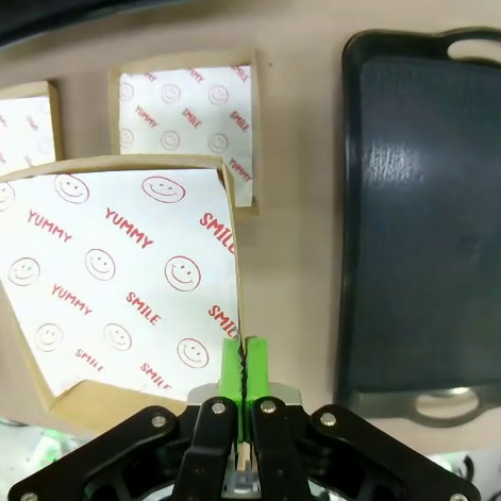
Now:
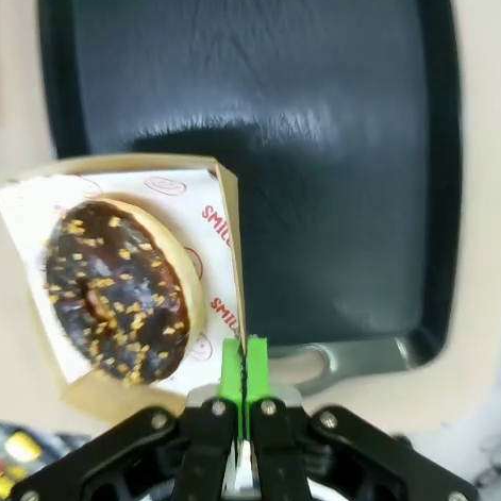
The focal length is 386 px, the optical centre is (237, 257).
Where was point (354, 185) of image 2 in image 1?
out of view
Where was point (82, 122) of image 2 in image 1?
[360, 223]
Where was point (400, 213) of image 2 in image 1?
out of view
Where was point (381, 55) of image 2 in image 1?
out of view
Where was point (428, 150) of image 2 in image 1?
out of view
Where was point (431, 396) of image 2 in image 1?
out of view
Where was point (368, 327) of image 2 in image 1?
out of view
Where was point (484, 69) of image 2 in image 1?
out of view
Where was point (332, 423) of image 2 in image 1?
on the gripper
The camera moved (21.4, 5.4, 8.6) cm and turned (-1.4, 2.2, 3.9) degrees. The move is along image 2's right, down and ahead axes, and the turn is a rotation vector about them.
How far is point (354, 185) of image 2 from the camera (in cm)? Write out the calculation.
Same point in image 1: out of view, so can't triangulate
Estimated depth ≈ 26.5 cm
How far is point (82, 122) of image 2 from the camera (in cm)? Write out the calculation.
Same point in image 1: (360, 223)
Lens distortion: too large to triangulate
Estimated depth ≈ 26.0 cm
